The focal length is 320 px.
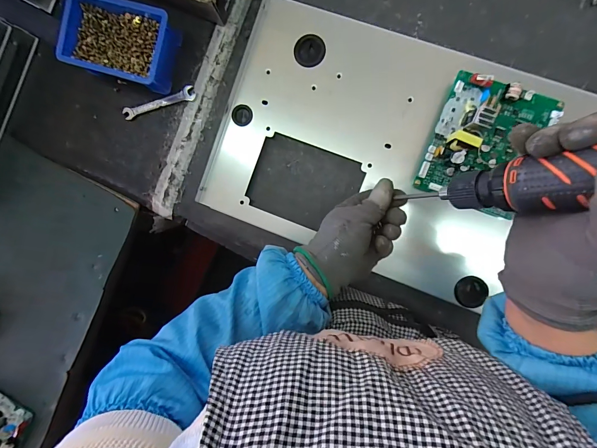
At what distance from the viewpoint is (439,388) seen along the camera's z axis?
0.664ft

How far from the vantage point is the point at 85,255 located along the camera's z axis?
0.520 m

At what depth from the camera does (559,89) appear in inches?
16.06

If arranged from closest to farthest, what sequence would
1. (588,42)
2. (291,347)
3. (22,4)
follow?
(291,347) → (588,42) → (22,4)

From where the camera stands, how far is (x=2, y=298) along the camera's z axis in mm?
551

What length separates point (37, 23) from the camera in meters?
0.500

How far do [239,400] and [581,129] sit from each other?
0.258m

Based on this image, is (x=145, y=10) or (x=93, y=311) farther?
(x=93, y=311)

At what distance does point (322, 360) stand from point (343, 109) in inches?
13.49

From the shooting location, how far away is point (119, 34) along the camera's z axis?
18.45 inches

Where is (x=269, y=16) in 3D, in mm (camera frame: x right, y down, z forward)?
(-41, -287, 437)

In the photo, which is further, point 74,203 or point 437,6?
point 74,203

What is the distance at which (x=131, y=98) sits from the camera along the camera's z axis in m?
0.489

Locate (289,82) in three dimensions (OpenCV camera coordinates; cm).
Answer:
(-1.2, -19.9, 44.5)

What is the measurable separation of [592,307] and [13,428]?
33.66 inches

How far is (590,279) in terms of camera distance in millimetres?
190

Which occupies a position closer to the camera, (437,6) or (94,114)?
(437,6)

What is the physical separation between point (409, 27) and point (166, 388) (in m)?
0.513

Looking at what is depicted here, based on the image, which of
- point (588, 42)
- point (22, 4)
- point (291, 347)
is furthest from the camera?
point (22, 4)

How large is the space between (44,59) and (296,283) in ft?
1.810

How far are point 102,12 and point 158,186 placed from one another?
0.863 feet

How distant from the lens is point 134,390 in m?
0.253

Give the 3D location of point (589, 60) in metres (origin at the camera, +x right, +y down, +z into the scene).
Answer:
(0.376, -0.211, 0.411)
